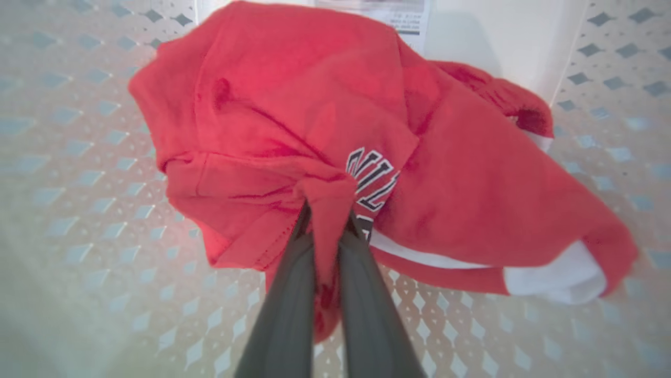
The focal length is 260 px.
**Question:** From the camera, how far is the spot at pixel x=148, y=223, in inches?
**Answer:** Its depth is about 5.1 inches.

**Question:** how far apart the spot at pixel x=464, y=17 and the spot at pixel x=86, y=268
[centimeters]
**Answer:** 20.9 centimeters or so.

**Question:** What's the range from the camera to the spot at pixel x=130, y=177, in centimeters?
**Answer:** 12.5 centimeters or so.

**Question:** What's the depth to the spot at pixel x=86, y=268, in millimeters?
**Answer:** The depth is 102 millimeters.

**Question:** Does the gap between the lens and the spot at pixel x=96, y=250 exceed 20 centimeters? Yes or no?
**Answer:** No.

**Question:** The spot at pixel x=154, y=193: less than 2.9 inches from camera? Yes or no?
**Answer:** No.

